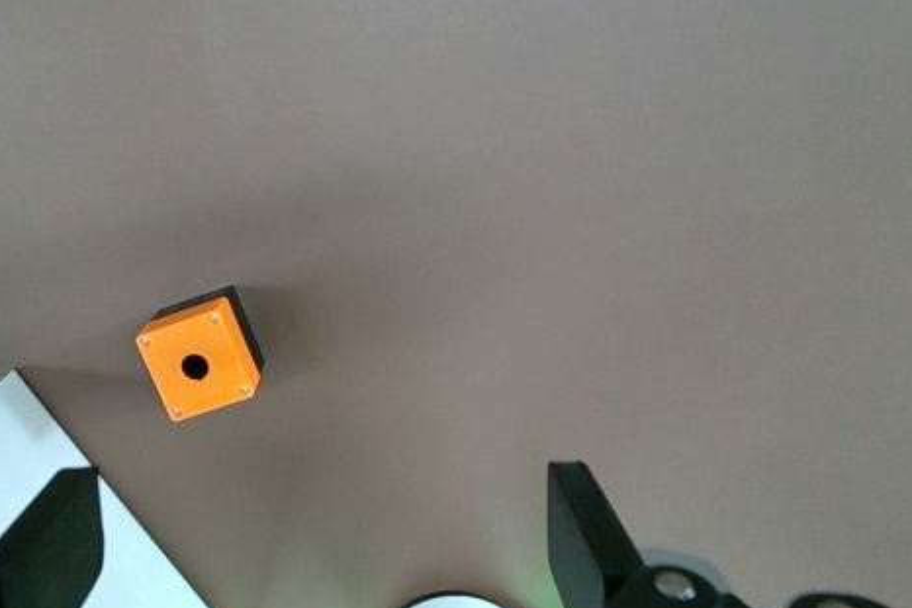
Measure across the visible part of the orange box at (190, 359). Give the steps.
Real size: about 8.6 cm
Endpoints: (151, 375), (253, 335)
Size in pixels = sqrt((253 - 151)^2 + (375 - 335)^2) = 110 px
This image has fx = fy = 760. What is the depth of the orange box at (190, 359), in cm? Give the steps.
Depth = focal length * real size / size in pixels = 760 * 8.6 / 110 = 59.4 cm
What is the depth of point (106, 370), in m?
0.658
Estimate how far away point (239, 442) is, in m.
0.671
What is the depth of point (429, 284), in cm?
63.8
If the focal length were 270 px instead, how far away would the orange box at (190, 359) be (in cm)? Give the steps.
Depth = focal length * real size / size in pixels = 270 * 8.6 / 110 = 21.1 cm
